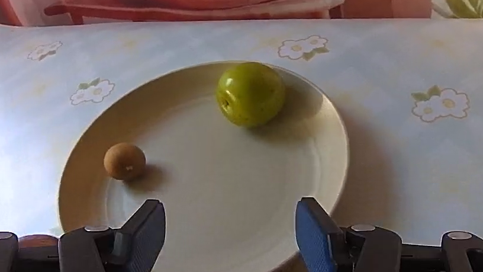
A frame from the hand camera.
Q1. Suppose the robot spins its wrist half a turn around the camera's viewing axis. Would the brown fruit at (124, 162) then appear right or left of the green fruit at (251, 92)? Answer in JSON.
A1. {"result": "right"}

Q2. Scanning this photo from top to bottom, which do you reach first, the brown fruit at (124, 162) or the green fruit at (251, 92)? Answer in JSON.
A2. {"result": "the green fruit"}

Q3. To push the brown fruit at (124, 162) away from the green fruit at (251, 92), which side of the brown fruit at (124, 162) does my hand go on, right or left, from the camera's view? Answer in JSON.
A3. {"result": "right"}

